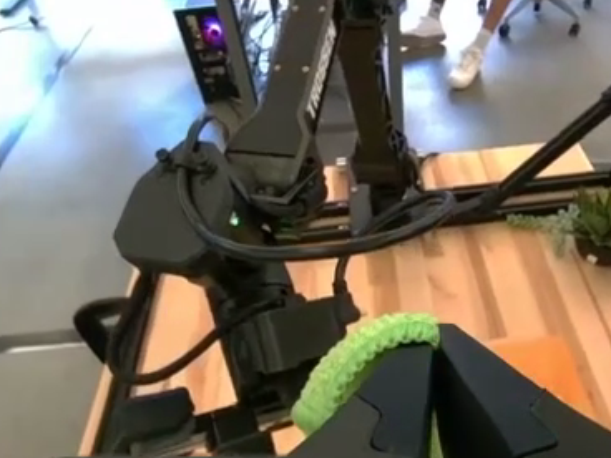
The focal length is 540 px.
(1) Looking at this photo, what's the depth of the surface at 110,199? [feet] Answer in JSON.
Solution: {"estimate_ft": 8.3}
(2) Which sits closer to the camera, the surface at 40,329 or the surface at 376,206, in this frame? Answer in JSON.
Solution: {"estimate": "surface at 376,206"}
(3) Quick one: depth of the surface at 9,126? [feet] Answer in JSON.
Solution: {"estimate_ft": 10.3}
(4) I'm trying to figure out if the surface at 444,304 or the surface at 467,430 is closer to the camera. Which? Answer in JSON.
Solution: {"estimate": "surface at 467,430"}
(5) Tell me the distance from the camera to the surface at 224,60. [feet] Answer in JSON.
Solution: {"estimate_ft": 9.6}
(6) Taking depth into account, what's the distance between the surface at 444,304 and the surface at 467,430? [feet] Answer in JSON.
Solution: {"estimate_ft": 2.2}
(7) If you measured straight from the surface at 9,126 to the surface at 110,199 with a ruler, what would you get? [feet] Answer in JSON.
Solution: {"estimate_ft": 3.4}
